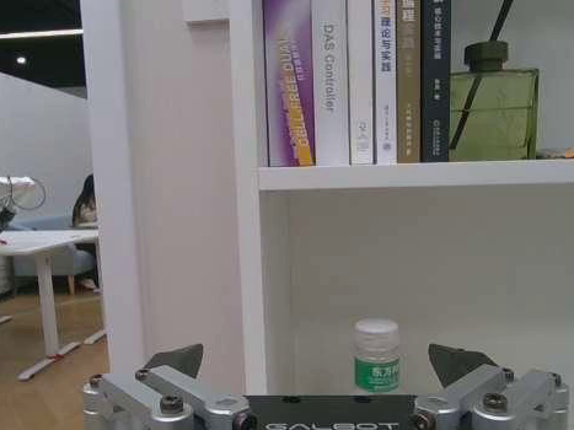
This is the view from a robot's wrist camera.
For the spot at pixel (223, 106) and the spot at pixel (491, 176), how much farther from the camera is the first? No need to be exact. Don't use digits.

twenty-six centimetres

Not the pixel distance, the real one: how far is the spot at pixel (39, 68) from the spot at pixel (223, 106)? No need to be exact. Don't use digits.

five hundred ninety-one centimetres

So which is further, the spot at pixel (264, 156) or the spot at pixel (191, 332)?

the spot at pixel (191, 332)

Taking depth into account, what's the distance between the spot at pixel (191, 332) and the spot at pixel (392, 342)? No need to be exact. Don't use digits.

thirty-three centimetres

